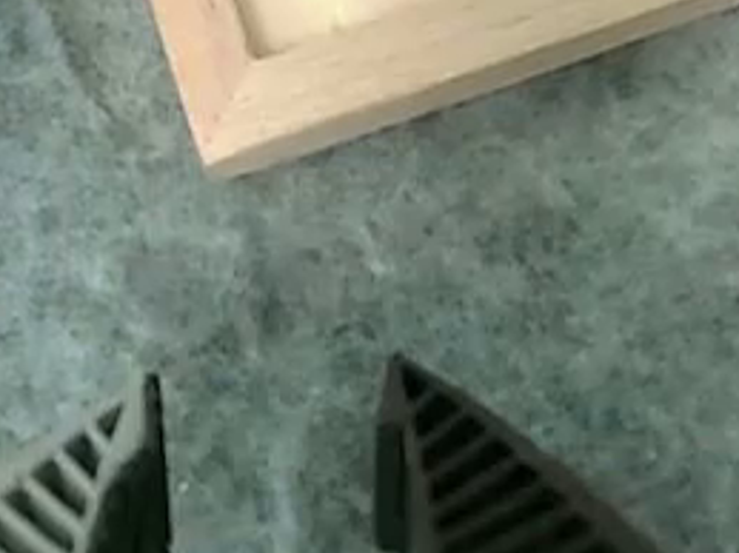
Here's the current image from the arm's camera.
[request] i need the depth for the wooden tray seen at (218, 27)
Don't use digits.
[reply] fourteen centimetres
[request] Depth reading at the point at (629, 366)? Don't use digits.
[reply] fourteen centimetres
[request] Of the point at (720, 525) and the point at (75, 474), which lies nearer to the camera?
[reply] the point at (75, 474)
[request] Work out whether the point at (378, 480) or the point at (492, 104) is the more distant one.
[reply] the point at (492, 104)
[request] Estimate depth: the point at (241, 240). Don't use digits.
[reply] fifteen centimetres
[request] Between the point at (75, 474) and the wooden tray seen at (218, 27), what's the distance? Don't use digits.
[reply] six centimetres
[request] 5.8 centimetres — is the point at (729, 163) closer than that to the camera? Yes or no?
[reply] no
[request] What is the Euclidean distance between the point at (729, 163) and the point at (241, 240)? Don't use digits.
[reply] five centimetres
